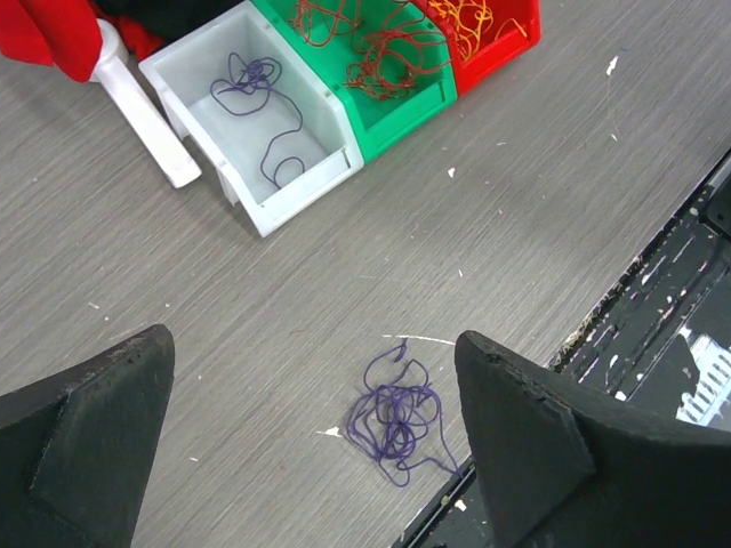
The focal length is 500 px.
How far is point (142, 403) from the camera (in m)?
0.122
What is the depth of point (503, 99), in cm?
52.6
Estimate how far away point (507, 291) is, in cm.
47.2
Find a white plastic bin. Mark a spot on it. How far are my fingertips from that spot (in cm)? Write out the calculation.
Where the fingertips would meet: at (312, 336), depth ≈ 14.9 cm
White plastic bin: at (181, 71), depth ≈ 45.7 cm
Ahead = object depth - fingertip depth = 45.7 - 14.9 = 30.8 cm
Right of the fingertips ≈ -12.7 cm
Down from the fingertips ≈ -20.9 cm
Total distance = √(ahead² + right² + down²) = √(30.8² + (-12.7)² + (-20.9)²) = 39.3 cm
